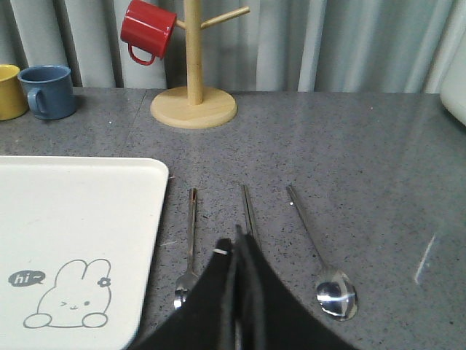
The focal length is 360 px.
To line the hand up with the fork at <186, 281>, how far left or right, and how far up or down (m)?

left: 0.045 meters and down: 0.146 meters

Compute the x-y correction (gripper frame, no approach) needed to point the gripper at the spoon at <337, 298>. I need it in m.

right: 0.092 meters and down: 0.155 meters

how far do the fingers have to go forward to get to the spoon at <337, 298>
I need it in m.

about 0.166 meters

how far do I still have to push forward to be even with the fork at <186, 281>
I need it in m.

about 0.177 meters

